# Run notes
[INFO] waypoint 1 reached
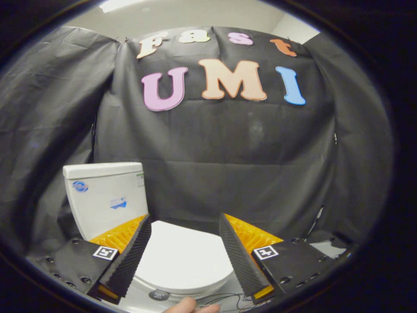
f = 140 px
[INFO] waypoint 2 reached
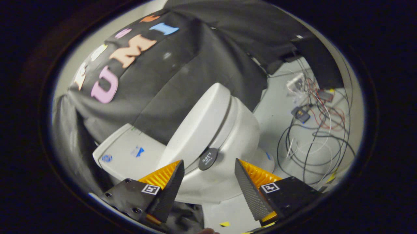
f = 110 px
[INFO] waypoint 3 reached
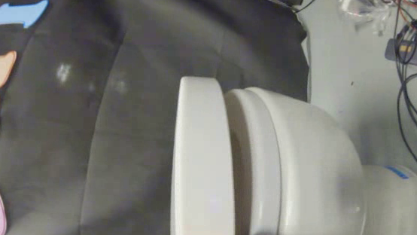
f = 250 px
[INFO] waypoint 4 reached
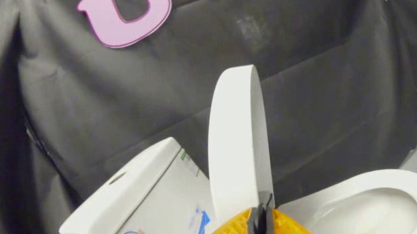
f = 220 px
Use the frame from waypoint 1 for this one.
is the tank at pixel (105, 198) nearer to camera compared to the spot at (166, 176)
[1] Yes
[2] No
1
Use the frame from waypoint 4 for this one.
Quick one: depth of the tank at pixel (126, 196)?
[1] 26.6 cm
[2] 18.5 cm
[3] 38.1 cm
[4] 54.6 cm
1
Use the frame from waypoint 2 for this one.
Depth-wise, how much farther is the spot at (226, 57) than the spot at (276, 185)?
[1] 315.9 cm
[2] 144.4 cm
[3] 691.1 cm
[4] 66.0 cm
4
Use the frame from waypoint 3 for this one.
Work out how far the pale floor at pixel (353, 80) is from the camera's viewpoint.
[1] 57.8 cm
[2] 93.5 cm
1
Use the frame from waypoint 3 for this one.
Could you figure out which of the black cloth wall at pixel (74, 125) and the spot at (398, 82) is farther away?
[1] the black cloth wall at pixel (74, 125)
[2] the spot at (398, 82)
1
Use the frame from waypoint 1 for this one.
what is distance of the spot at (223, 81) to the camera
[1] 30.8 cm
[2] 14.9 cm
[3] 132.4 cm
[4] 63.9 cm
4
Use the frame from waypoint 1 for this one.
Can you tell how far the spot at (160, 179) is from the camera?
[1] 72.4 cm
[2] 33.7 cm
1
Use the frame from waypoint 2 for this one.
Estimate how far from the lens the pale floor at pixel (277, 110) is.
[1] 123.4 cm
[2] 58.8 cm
2
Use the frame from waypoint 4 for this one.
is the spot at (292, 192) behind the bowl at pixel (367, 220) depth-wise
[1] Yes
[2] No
1
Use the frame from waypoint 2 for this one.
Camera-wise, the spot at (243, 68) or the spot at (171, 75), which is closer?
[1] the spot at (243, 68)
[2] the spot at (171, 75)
2
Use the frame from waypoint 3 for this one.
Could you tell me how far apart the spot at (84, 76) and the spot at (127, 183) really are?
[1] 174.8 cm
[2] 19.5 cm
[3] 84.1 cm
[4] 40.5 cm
4
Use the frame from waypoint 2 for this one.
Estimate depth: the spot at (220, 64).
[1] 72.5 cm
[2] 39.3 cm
1
